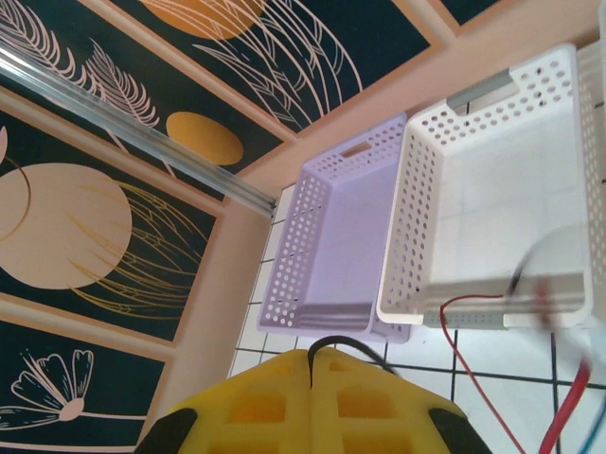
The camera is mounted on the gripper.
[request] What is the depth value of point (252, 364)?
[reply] 72.9 cm
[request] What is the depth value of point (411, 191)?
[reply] 50.1 cm
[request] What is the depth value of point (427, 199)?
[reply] 51.9 cm
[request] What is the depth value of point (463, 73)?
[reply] 53.9 cm
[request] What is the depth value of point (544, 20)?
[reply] 45.1 cm
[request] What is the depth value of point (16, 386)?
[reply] 62.6 cm
